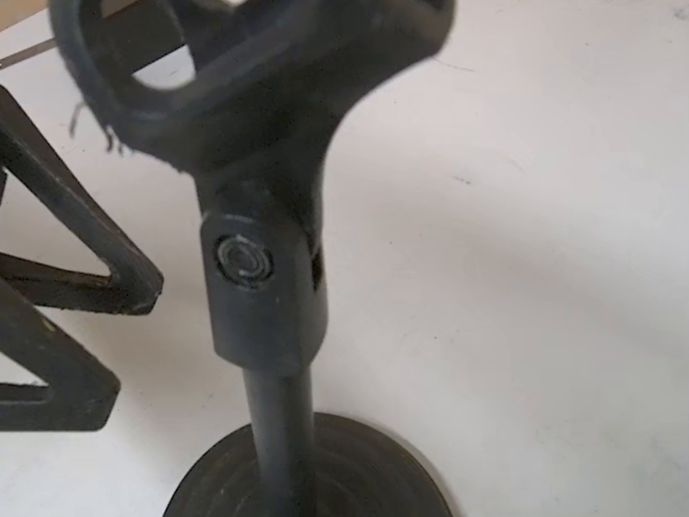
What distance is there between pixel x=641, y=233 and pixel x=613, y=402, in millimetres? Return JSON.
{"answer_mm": 96}

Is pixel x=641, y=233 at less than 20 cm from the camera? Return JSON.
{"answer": false}

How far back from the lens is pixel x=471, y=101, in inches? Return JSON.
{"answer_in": 16.3}

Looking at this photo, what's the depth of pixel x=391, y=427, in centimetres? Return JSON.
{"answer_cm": 25.8}

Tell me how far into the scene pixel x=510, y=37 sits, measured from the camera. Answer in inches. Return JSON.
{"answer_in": 18.2}

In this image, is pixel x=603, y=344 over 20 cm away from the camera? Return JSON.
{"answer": true}

